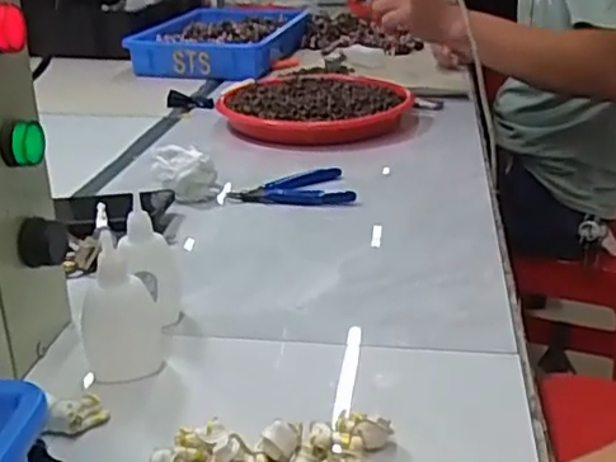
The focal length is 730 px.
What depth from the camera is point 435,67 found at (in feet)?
4.356

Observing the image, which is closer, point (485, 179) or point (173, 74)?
point (485, 179)

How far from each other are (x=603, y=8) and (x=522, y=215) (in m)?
0.354

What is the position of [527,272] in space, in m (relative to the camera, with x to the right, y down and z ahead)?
(0.388, 0.073, 1.291)

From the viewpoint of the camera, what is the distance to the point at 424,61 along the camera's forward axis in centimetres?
139.5

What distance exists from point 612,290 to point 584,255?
107mm

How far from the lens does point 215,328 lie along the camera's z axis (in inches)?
20.46

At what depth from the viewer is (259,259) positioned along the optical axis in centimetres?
62.5

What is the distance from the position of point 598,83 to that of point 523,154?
22.3 centimetres

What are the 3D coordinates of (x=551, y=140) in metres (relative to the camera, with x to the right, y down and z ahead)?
(0.398, -0.148, 1.186)

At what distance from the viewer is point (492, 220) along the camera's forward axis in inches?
27.70

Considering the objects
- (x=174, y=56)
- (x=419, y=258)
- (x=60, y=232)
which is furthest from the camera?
(x=174, y=56)

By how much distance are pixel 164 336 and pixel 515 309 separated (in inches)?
10.10

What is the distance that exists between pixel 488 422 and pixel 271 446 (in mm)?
131

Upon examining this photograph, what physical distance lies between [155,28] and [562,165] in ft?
2.643

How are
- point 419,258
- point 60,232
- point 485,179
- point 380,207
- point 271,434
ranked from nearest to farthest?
point 271,434 → point 60,232 → point 419,258 → point 380,207 → point 485,179

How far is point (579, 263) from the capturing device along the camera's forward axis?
1265 millimetres

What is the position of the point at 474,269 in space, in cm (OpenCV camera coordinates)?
(13.5, 3.1, 59.3)

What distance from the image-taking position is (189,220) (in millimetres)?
708

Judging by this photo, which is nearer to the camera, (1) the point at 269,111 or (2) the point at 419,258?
(2) the point at 419,258

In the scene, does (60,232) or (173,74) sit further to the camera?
(173,74)

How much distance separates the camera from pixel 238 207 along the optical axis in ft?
2.370

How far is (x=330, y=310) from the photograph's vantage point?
532mm
